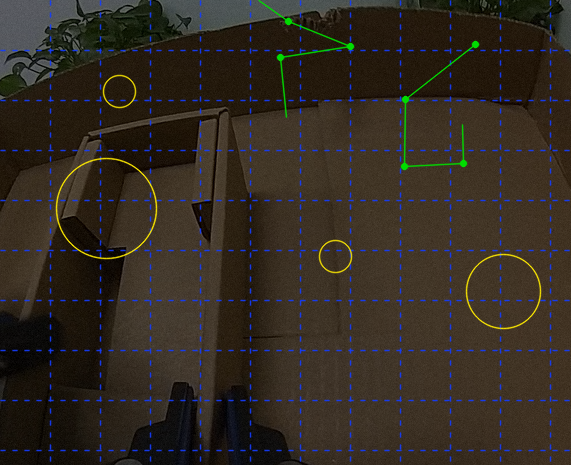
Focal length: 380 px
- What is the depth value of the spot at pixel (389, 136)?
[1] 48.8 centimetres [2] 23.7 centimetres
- [2]
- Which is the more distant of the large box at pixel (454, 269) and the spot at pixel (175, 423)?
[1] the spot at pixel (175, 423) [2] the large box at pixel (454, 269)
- [2]
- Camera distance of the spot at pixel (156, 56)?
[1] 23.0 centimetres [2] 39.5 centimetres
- [1]
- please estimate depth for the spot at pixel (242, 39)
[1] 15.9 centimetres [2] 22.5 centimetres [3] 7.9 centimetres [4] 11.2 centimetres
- [2]
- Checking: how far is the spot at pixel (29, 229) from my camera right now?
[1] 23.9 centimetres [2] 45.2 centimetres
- [1]
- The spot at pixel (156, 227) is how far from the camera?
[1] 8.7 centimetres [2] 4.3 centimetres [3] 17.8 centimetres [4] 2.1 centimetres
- [3]
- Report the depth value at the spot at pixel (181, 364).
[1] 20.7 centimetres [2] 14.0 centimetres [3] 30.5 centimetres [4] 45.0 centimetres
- [2]
